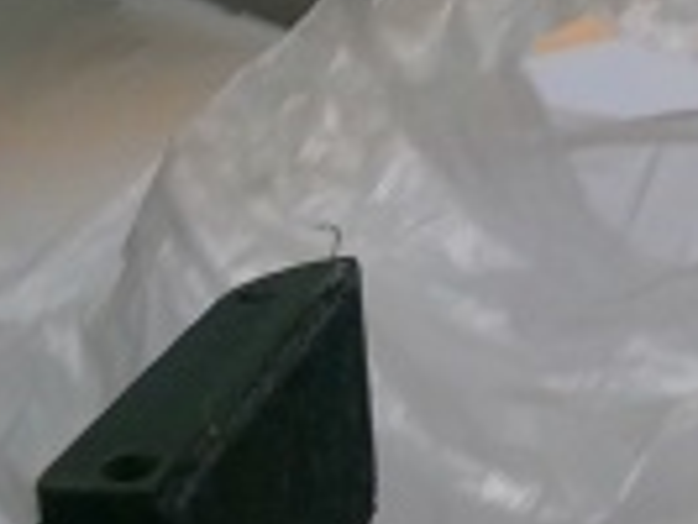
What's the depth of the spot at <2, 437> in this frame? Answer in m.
0.195 metres
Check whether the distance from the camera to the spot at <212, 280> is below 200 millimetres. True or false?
true
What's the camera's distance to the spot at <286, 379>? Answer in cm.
8.5 centimetres
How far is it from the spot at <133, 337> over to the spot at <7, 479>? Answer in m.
0.038 metres
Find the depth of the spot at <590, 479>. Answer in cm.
13.7 centimetres
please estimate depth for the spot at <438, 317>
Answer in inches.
6.3 inches
